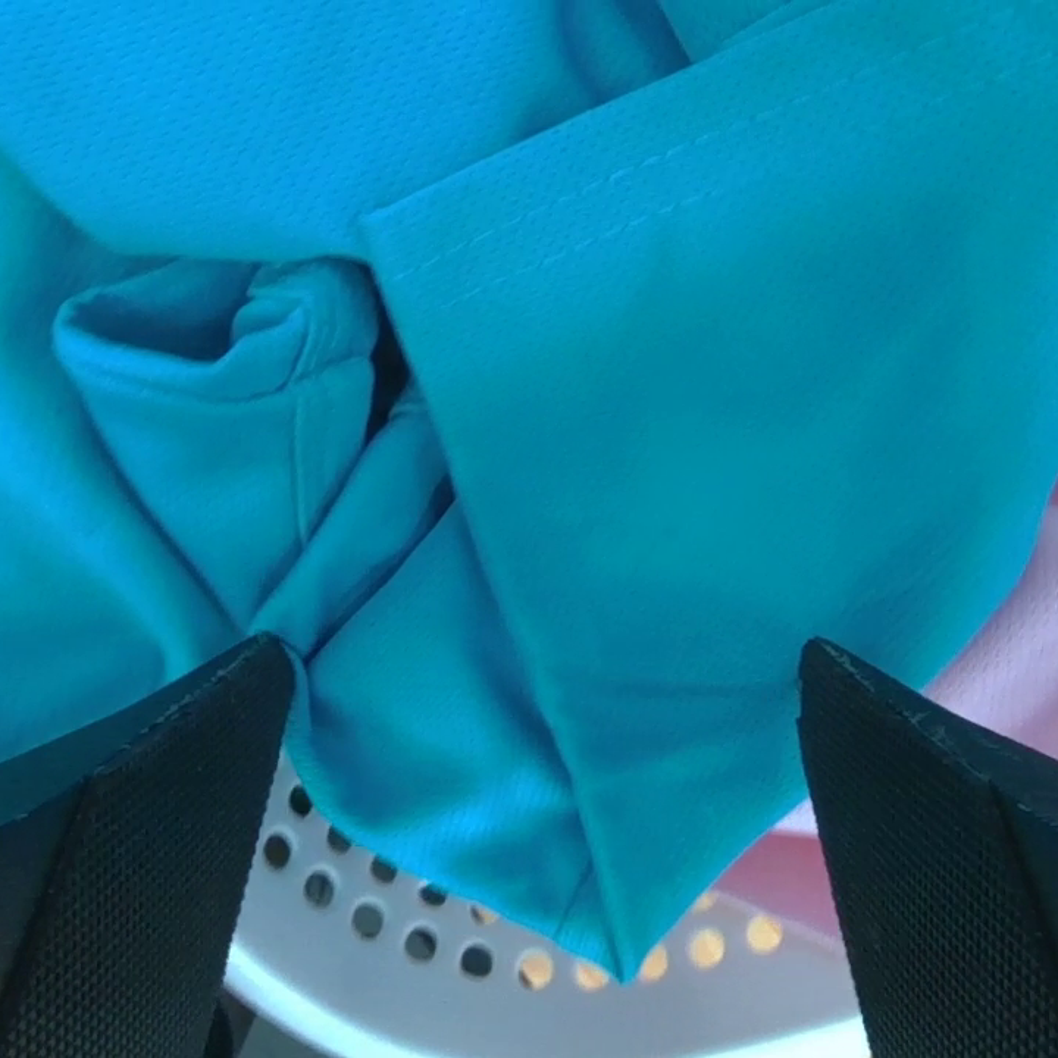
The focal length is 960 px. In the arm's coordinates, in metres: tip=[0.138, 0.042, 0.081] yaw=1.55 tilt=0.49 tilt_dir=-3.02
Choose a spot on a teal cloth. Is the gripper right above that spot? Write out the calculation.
Teal cloth: at (803, 247)
Going straight down, the gripper lands at: (541, 652)
Gap right in the image ≈ 0.034 m
Gap up in the image ≈ 0.062 m
Image right, in the arm's axes = (cos(yaw), sin(yaw)) = (cos(1.55), sin(1.55)) = (0.021, 1.000)
Image up, in the arm's axes = (-sin(yaw), cos(yaw)) = (-1.000, 0.021)
Move = gap right × image right + gap up × image up = 0.034 × (0.021, 1.000) + 0.062 × (-1.000, 0.021) = (-0.061, 0.035) m
Target = tip + move = (0.138, 0.042) + (-0.061, 0.035) = (0.077, 0.077) m
Distance to move = √((-0.061)² + 0.035²) = 0.070 m
Lined up (within 0.02 m)? 0.070 ≥ 0.02, so no
